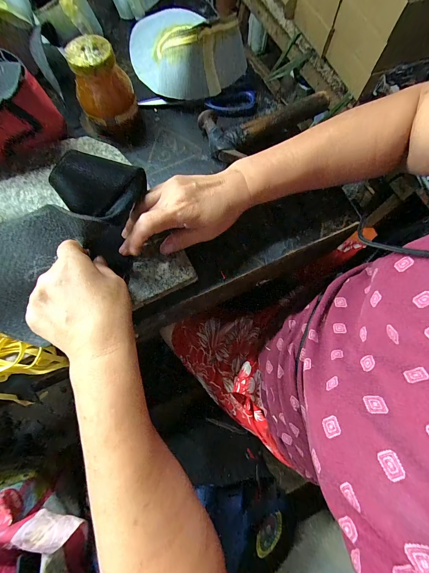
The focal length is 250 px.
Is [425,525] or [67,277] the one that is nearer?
[425,525]

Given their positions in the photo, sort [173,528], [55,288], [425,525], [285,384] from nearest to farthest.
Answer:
[425,525]
[173,528]
[55,288]
[285,384]

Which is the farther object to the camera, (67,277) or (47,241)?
(47,241)

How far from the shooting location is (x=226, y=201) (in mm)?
268

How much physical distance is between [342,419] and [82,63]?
0.445 m

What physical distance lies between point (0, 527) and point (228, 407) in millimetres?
317

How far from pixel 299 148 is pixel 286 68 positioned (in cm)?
95.1

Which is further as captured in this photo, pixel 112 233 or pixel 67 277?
pixel 112 233

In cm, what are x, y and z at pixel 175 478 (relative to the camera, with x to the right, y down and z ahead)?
(-2.9, 14.5, 19.1)

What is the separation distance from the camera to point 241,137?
34.3cm

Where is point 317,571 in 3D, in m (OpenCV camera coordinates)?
(0.177, 0.490, 0.434)

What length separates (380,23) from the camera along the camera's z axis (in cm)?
72.6

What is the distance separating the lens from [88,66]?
295mm

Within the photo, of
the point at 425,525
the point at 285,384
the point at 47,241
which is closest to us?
the point at 425,525

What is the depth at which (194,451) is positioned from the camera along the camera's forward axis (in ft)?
1.344

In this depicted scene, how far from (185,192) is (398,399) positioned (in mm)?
241

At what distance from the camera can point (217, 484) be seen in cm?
37.0

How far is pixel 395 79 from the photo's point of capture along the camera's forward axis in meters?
0.512

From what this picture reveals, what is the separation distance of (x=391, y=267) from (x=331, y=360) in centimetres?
10.0

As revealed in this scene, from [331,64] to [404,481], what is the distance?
1.108m

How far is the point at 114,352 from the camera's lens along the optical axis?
193 mm

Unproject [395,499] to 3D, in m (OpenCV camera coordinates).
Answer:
(0.095, 0.112, 0.133)

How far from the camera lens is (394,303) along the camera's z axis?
0.203 meters
